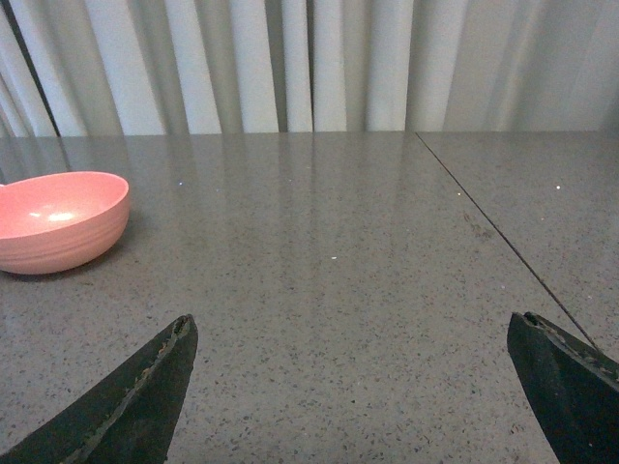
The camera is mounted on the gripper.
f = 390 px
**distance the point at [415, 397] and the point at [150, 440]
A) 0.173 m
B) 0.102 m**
A

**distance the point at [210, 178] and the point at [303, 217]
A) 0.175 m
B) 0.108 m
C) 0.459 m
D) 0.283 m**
A

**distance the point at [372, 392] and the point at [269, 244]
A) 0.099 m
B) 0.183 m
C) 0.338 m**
B

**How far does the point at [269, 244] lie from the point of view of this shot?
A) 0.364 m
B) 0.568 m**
A

